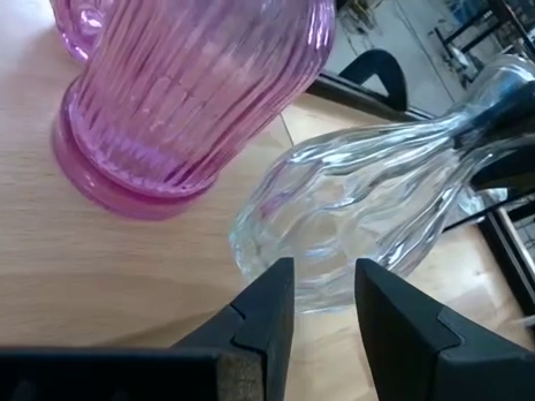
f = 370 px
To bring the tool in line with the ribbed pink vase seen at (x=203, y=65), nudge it left.
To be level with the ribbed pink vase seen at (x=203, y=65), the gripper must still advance 0.8 in.
